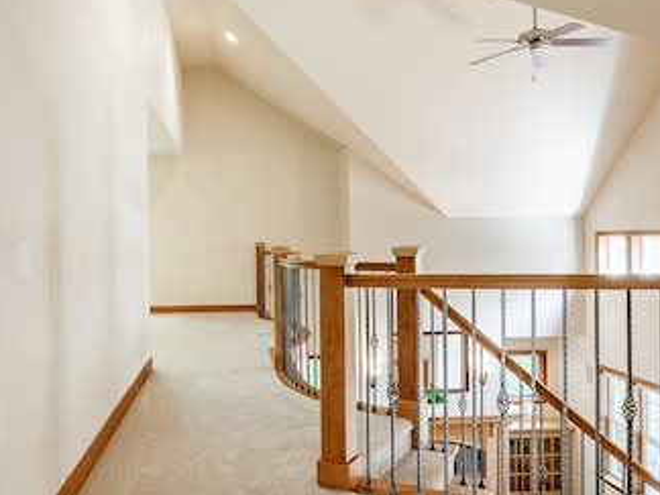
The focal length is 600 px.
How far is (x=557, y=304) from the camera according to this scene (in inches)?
398

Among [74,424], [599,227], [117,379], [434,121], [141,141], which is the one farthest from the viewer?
[599,227]

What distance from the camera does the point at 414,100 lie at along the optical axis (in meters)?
7.21

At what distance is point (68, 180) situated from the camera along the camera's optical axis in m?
2.56

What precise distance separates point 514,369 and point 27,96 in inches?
135

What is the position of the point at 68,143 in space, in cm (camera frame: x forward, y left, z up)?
(254, 118, 47)

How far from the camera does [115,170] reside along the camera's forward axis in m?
3.65

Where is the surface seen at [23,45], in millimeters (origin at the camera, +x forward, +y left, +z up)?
(1994, 1090, 716)

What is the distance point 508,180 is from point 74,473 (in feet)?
24.4

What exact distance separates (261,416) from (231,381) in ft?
3.09

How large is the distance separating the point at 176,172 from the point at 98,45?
6215mm

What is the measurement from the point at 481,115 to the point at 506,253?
3.06 meters

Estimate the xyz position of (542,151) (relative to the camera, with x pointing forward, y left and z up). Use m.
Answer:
(8.27, -2.73, 1.26)

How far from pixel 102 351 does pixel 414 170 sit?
19.8 ft

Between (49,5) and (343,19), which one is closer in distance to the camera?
(49,5)

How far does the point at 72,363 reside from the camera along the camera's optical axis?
2582mm

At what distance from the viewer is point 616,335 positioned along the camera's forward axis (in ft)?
30.6

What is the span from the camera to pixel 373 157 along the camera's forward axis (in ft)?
28.6

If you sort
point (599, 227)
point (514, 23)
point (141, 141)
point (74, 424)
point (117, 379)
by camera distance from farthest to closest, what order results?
point (599, 227) > point (514, 23) > point (141, 141) > point (117, 379) > point (74, 424)

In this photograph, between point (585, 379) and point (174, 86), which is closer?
point (174, 86)

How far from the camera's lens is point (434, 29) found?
6334mm

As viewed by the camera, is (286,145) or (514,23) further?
(286,145)

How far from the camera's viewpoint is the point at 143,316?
4719 mm
